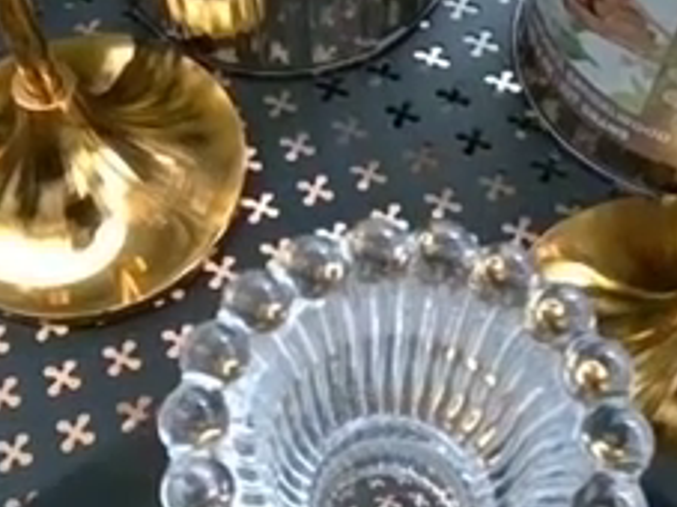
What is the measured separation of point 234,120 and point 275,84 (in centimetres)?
1.6

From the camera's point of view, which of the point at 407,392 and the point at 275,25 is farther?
the point at 275,25

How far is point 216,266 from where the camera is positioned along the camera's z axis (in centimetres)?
18.6

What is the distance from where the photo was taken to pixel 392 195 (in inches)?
7.62

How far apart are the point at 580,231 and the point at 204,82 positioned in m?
0.081

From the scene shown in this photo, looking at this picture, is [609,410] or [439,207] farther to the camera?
[439,207]

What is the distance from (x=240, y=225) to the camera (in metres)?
0.191

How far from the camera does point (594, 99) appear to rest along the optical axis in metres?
0.181

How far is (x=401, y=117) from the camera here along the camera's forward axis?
8.00 inches

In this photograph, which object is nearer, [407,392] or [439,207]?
[407,392]

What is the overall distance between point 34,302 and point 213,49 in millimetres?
67

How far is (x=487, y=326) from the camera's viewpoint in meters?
0.087

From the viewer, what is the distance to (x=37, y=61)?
0.532 ft

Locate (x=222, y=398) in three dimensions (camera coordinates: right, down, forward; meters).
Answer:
(-0.010, 0.013, 0.084)

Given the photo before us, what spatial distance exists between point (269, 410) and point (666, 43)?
104 millimetres

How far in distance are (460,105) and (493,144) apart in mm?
12

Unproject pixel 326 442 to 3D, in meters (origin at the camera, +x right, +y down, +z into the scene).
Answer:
(-0.001, 0.018, 0.090)

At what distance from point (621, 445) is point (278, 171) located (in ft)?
0.404

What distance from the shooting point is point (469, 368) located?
8.9 centimetres

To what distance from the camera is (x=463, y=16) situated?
8.50 inches

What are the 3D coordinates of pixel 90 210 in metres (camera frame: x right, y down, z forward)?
(-0.047, -0.008, 0.180)
